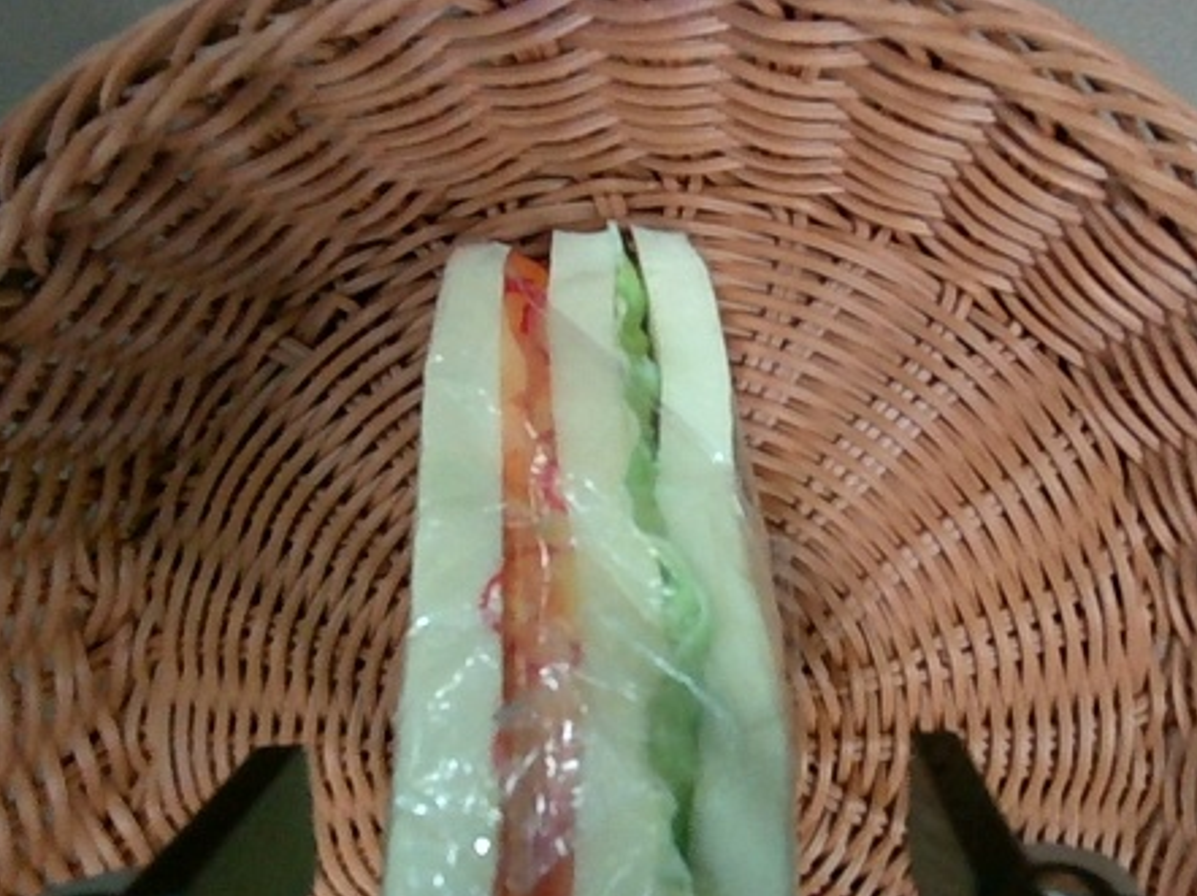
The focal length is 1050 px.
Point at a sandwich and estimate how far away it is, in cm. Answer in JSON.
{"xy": [594, 778], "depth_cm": 12.4}
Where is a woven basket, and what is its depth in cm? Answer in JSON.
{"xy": [1106, 496], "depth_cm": 21.1}
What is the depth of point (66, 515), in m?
0.20
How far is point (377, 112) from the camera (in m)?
0.18
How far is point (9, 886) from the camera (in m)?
0.20
